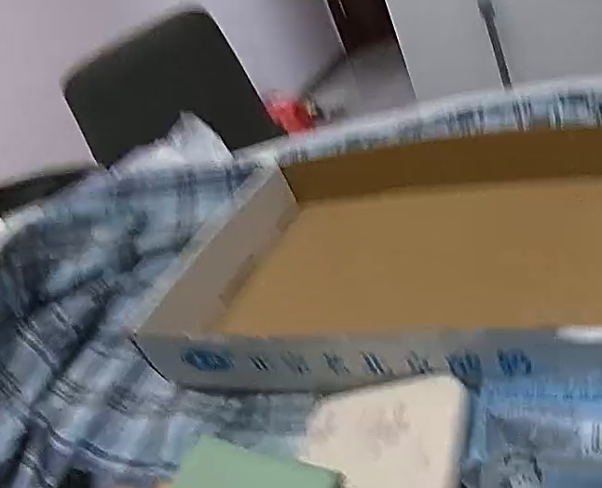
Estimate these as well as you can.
What's the distance to the spot at pixel (197, 482) from the camera position? Round it. Say it as you would aloud.
Eight inches

What's the distance to the spot at pixel (39, 57) from the camera position? Round it. Say it as you would aloud.
Seventy-six inches

What's the distance to the spot at pixel (206, 226) from the camera position? Round it. Say it as you would aloud.
Seventeen inches

What's the distance to the spot at pixel (28, 120) from the camera position? Round it. Say it as you would aloud.
Seventy-four inches

What's the distance to the spot at pixel (363, 359) from the camera position? Round it. Say it as you would aloud.
Nine inches

What's the distance to the spot at pixel (466, 415) from the camera position? Round it. Say it as you would aloud.
Seven inches

Estimate, in the real 3D scene, the distance from the spot at pixel (197, 482) to the spot at pixel (405, 201). Round it. Say it as you would aloud.
Nine inches

